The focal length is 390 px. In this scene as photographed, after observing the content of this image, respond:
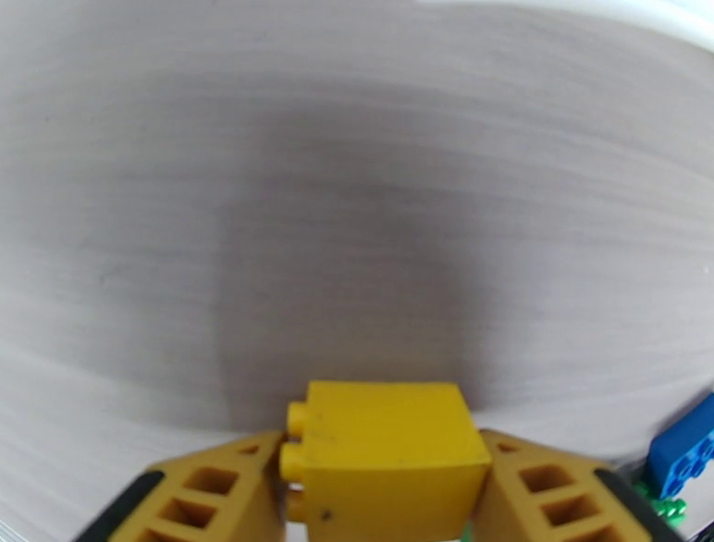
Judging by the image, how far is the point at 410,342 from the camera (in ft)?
0.31

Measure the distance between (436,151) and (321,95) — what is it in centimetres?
2.8

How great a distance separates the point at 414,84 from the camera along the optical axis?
7.7 centimetres

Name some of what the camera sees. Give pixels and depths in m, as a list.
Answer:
- yellow lego (386, 461): 0.069 m

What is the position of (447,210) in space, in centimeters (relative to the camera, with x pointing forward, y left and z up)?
(8.5, -2.0, 1.4)

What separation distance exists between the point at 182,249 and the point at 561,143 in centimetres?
9.6

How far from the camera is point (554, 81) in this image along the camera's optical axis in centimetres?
7.7

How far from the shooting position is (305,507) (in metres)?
0.07

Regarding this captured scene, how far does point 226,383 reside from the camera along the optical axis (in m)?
0.10

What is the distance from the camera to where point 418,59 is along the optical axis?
2.96 inches

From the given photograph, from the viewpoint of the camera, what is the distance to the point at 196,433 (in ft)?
0.33

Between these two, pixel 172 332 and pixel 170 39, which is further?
pixel 172 332

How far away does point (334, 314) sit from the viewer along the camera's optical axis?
9.1cm

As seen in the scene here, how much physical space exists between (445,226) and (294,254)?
3.5 centimetres

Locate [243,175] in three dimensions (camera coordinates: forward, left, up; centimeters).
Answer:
(8.1, 2.5, 2.1)

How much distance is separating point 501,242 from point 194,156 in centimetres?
7.5

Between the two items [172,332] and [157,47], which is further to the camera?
[172,332]
